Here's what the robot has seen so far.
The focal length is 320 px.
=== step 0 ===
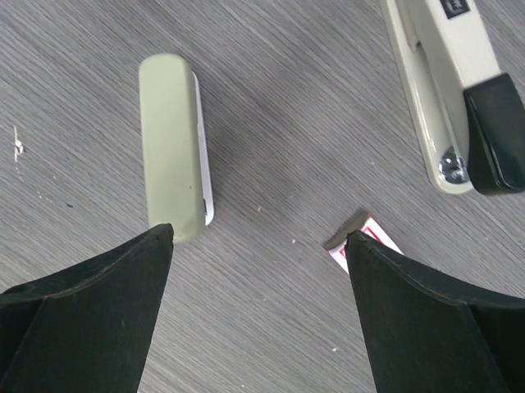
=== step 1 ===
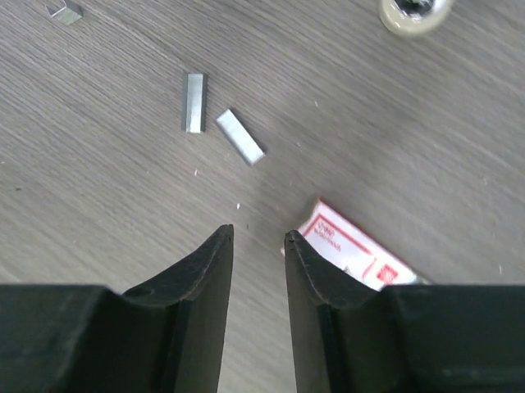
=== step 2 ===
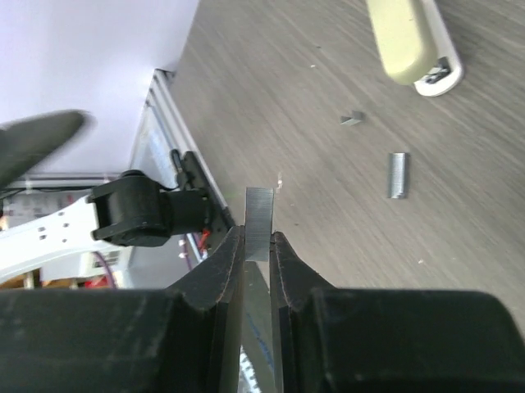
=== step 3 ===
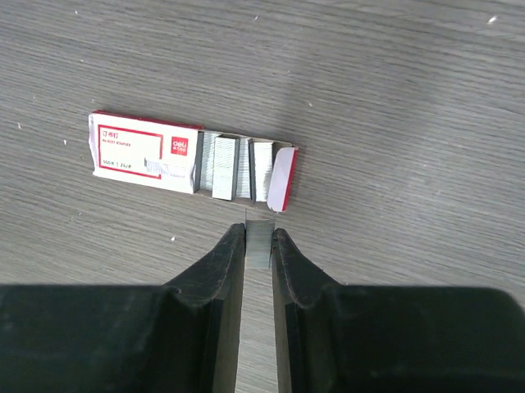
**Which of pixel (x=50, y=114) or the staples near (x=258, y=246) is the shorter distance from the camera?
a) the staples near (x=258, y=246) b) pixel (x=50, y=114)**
a

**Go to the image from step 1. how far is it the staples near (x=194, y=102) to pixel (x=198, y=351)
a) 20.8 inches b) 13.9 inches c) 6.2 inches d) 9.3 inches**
c

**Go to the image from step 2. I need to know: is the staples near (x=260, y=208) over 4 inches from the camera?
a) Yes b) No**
a

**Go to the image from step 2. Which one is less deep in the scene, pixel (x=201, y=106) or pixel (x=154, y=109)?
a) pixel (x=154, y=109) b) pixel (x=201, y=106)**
b

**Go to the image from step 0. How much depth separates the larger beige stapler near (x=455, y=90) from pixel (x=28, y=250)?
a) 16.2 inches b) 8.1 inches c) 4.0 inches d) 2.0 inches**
d

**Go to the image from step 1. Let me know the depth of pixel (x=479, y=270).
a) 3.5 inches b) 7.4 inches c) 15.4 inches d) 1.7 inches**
b

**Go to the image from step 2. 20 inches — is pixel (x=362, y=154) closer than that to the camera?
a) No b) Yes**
b

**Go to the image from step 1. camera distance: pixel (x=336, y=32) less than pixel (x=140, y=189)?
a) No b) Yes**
b

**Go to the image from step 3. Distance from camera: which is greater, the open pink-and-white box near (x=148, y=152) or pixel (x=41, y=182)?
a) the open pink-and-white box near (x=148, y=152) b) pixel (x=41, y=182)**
b

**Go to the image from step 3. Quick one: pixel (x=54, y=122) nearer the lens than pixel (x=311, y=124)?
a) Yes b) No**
b

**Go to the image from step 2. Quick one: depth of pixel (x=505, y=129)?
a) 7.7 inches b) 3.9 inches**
a

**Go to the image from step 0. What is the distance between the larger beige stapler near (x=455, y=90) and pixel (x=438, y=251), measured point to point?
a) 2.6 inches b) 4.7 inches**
b

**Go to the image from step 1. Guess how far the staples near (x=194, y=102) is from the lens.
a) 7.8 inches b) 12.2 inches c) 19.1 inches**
a

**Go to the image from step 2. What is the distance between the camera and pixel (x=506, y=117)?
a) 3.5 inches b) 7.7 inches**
b

